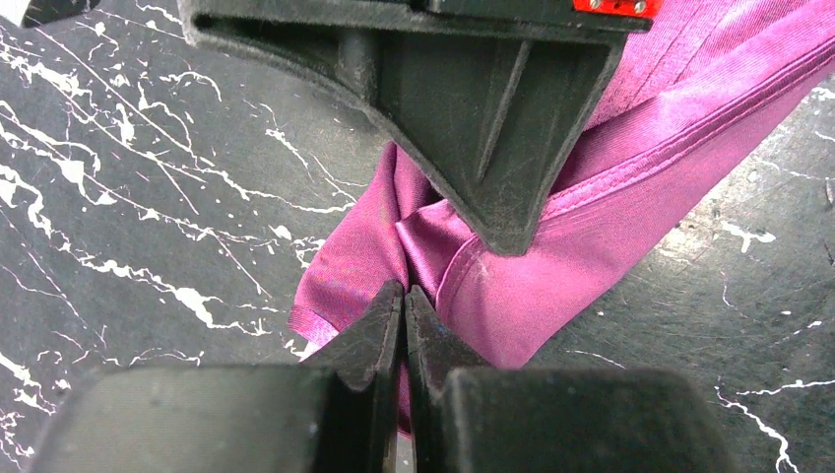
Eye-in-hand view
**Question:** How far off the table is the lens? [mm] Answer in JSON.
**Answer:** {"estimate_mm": 172}

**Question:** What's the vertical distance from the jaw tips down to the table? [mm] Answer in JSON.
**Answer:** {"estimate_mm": 34}

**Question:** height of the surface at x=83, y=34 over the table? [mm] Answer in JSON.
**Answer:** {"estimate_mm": 0}

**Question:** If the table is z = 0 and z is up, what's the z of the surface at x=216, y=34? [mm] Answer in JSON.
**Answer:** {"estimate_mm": 97}

